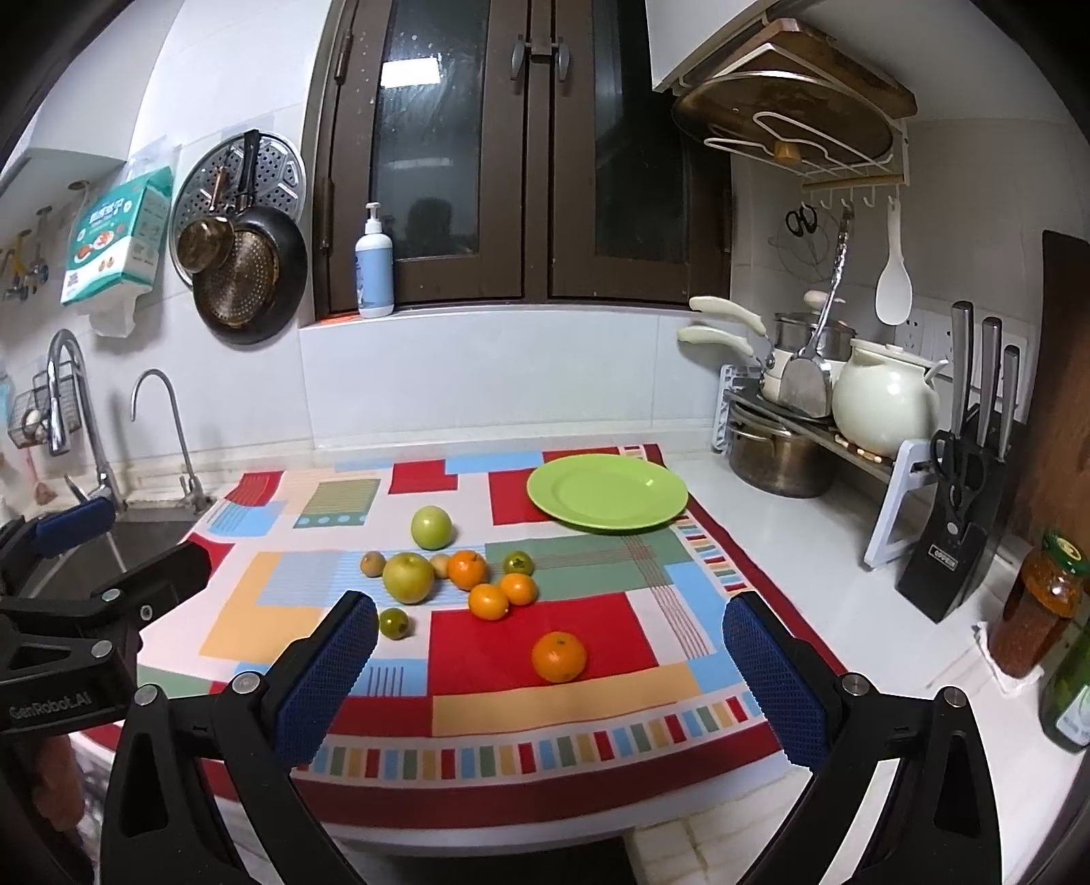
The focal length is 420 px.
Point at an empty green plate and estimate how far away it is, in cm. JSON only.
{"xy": [607, 492], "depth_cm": 58.5}
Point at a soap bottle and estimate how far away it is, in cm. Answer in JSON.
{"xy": [373, 266], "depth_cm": 54.4}
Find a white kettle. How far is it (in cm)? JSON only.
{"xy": [879, 399], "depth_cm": 36.9}
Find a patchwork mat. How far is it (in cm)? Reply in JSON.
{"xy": [559, 695], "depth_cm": 28.5}
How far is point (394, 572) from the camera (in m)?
0.358
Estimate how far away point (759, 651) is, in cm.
8.5
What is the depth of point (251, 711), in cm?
5.3
